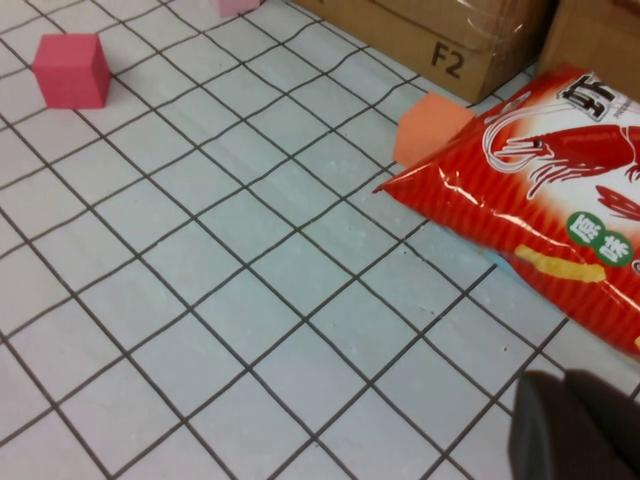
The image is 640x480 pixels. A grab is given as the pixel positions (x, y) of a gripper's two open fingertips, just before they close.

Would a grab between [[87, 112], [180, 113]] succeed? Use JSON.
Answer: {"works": false, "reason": "slips"}

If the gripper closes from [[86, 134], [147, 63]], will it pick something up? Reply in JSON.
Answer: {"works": false, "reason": "slips"}

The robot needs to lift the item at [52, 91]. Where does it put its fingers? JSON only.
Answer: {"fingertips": [[32, 80], [122, 84]]}

